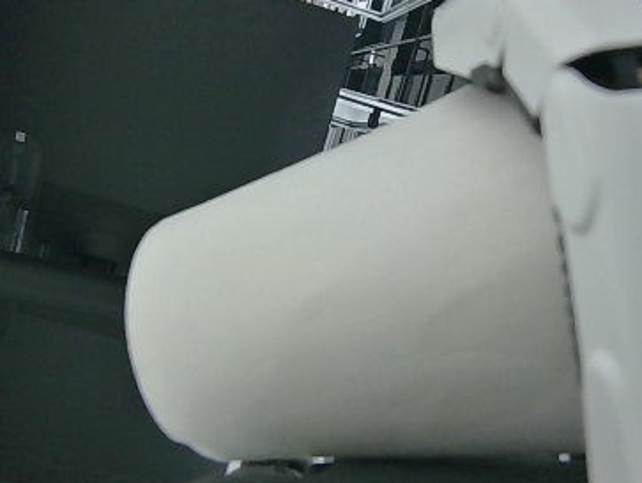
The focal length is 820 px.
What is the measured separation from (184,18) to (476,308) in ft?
2.058

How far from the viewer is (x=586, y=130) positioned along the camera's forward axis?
90mm

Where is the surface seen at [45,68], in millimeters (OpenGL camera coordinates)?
(-230, 146, -704)

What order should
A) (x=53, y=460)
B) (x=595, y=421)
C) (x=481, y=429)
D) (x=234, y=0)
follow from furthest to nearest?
(x=53, y=460), (x=234, y=0), (x=481, y=429), (x=595, y=421)

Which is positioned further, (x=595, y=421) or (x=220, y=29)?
(x=220, y=29)

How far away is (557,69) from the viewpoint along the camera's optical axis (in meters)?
0.093

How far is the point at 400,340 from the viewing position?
0.113 meters

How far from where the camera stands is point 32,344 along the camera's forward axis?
0.762m

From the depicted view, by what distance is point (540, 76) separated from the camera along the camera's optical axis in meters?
0.097

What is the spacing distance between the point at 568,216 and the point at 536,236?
0.012 metres

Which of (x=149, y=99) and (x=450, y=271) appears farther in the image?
(x=149, y=99)

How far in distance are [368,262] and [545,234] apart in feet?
0.081

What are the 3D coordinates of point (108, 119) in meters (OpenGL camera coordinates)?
(-0.179, 0.104, -0.710)

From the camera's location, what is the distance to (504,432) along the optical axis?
0.381ft

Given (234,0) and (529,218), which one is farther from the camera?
(234,0)

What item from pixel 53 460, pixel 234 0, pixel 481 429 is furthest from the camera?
pixel 53 460

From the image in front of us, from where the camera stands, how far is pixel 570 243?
94 mm

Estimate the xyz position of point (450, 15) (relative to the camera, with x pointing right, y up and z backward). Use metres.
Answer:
(0.020, 0.035, -0.125)

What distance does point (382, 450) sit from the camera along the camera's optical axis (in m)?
0.125

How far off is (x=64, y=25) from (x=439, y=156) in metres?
0.646

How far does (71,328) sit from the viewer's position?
0.755m

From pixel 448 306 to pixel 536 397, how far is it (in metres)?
0.018

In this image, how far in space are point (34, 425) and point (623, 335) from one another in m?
0.778
